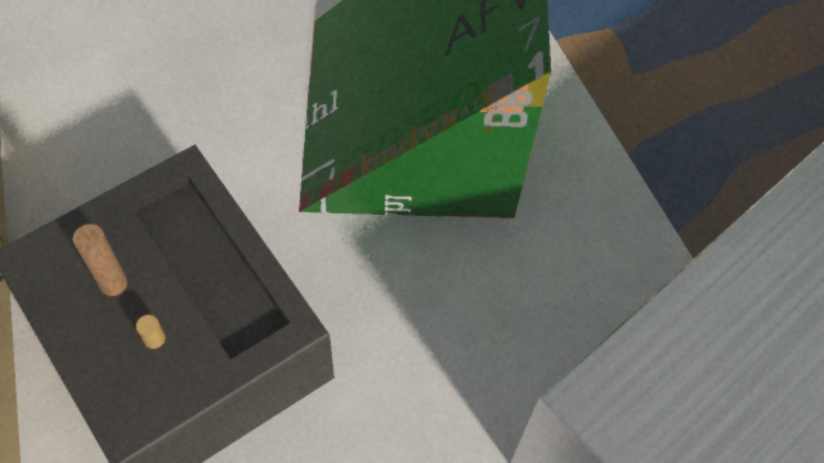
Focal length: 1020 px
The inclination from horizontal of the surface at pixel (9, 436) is 90°.
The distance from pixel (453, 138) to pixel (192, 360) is 8 cm.
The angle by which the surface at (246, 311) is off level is 0°.
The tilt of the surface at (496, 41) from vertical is 41°.
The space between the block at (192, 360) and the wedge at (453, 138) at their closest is 2 cm.
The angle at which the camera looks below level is 62°.
